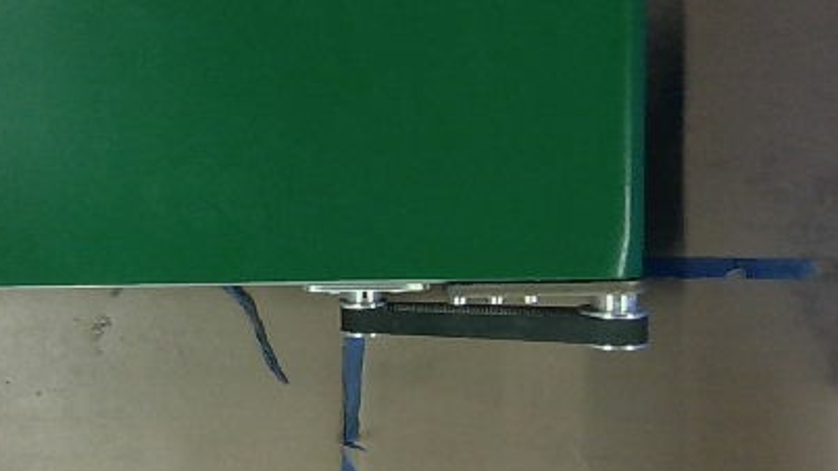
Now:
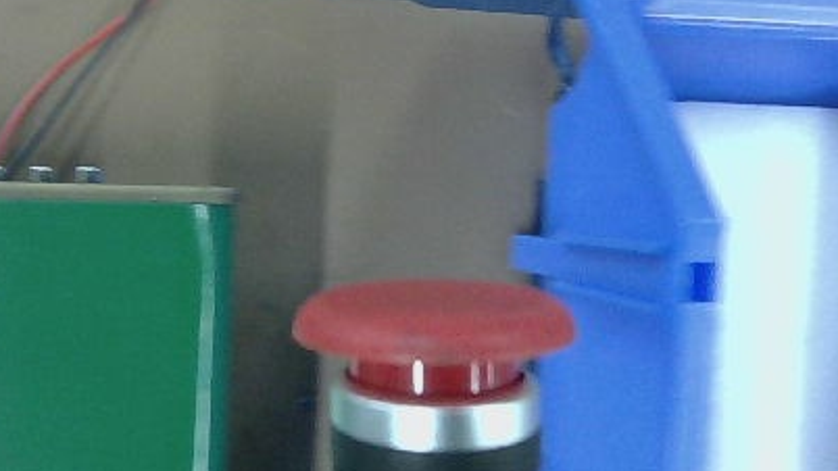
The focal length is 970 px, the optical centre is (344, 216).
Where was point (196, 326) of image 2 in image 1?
out of view
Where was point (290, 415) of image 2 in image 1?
[655, 108]
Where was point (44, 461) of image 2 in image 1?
[503, 100]
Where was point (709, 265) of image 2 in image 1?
out of view
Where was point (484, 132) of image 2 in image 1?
out of view
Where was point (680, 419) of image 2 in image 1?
out of view
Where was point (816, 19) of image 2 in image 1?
out of view
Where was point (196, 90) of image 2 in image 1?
out of view
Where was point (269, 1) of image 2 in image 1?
out of view
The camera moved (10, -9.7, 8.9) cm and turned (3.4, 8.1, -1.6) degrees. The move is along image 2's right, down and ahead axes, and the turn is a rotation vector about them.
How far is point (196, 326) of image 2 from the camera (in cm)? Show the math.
Match in image 1: out of view, so can't triangulate
Estimated depth ≈ 30.0 cm
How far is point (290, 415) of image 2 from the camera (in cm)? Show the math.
Match in image 1: (655, 108)
Lens distortion: small
With the camera's turn undone = (655, 108) rotated by (-3.4, -8.1, 1.6) degrees = (510, 175)
Parallax in y = 175 - 415 = -240 px
Pixels from centre = 175 - 216 = -41 px
Depth = (focal length × move down - pixels from centre × move ahead) / parallax = (970 × (-9.7) - (-41) × 8.9) / (-240) = (-9409 - (-364.9)) / (-240) = -9044.1 / (-240) = 37.7 cm
